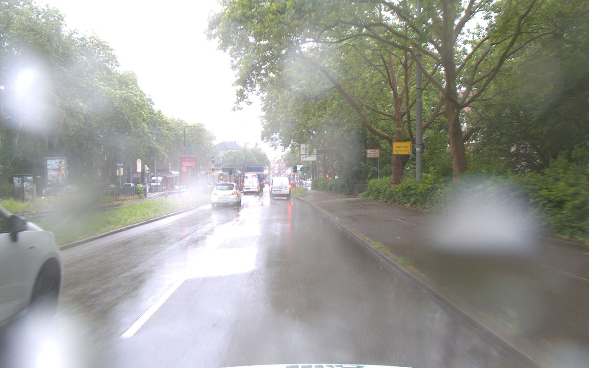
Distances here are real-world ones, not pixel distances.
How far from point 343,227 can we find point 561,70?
17.5 metres

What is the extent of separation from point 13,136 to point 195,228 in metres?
41.2

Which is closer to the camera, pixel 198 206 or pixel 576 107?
pixel 198 206

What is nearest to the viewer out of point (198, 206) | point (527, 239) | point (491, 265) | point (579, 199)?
point (491, 265)

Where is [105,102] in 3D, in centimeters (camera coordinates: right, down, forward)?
(-2413, -937, 6176)

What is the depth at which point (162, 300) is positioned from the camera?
21.2 feet

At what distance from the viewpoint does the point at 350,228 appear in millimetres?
15602

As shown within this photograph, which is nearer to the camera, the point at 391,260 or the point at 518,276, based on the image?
the point at 518,276

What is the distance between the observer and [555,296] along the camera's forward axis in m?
6.12

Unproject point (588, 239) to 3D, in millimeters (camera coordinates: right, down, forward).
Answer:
(6075, 1164, 10412)

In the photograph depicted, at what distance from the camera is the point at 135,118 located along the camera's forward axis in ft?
215

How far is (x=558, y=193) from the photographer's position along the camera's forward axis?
1132 centimetres

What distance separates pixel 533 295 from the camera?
620 cm

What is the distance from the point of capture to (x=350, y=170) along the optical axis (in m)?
45.2

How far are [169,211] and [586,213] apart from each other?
678 inches

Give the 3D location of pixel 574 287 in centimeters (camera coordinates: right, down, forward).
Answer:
(360, 133, 648)

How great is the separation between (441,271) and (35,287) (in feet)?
18.9

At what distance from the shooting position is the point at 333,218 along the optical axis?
2034 cm

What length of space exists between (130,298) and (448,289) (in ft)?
13.9

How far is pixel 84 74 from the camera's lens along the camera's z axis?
5320cm

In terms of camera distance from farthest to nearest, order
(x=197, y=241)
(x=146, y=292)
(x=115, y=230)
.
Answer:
1. (x=197, y=241)
2. (x=115, y=230)
3. (x=146, y=292)

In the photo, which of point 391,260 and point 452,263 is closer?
point 452,263

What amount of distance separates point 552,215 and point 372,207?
13.9 m
